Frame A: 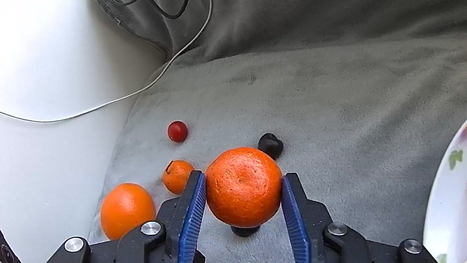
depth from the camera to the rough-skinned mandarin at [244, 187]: 0.115m
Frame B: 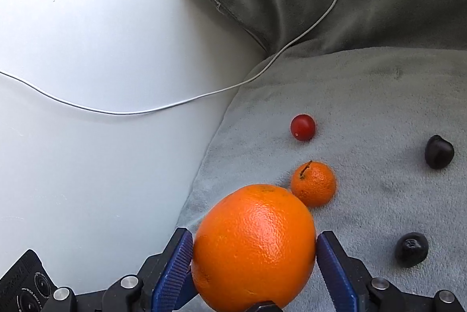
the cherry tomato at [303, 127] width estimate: 0.026m
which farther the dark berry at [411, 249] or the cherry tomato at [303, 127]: The cherry tomato
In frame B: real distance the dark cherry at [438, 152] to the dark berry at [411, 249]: 0.069m
